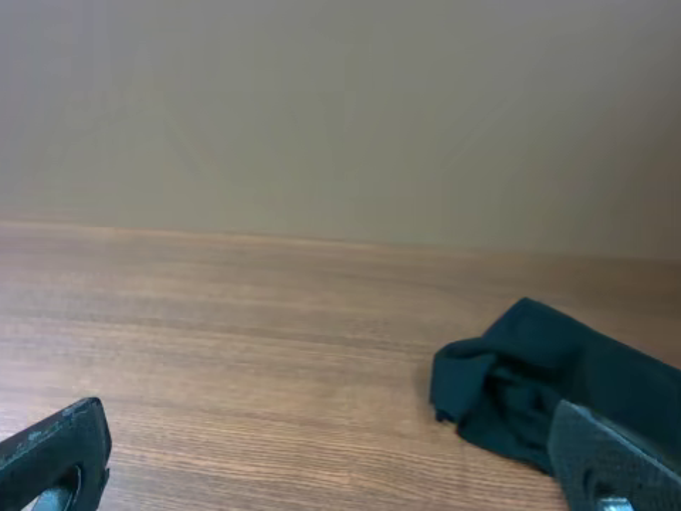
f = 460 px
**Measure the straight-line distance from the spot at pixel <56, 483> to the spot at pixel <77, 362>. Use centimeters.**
The distance is about 36.6 centimeters.

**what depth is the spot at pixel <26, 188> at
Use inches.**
Roughly 25.5 inches.

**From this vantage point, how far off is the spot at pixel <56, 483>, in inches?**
3.0 inches from the camera.

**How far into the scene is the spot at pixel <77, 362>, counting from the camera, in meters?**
That's 0.392 meters.

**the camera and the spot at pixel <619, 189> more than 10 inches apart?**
Yes.

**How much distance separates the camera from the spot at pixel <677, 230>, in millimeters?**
The depth is 578 millimeters.

